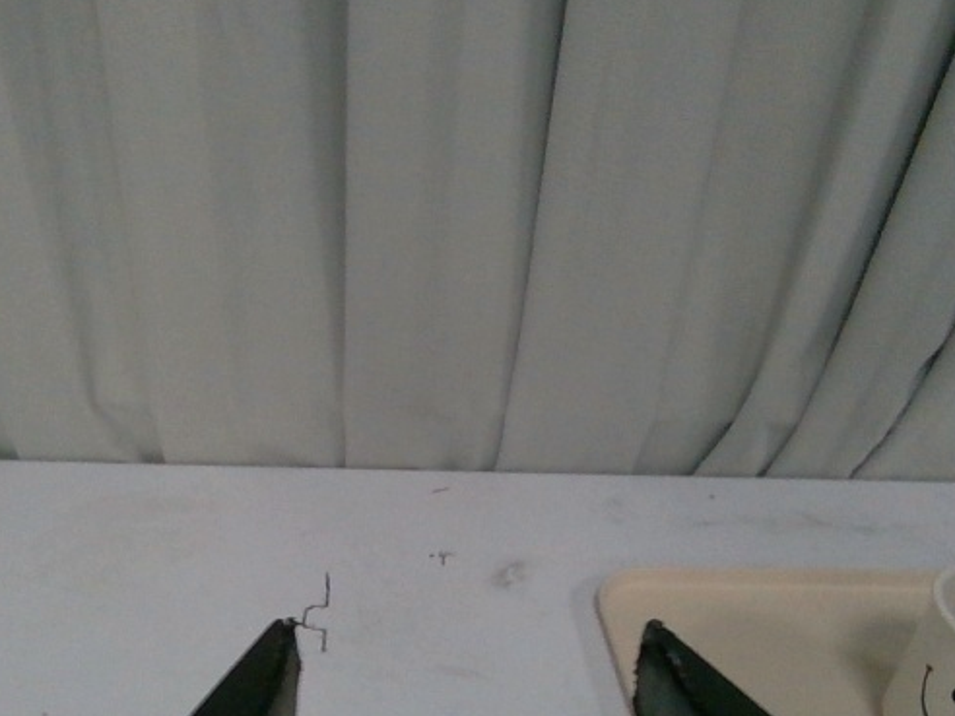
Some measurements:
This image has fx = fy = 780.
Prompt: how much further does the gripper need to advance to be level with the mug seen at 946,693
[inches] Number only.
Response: 7.0

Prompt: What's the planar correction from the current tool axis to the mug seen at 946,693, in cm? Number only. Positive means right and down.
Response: (25.4, 20.2)

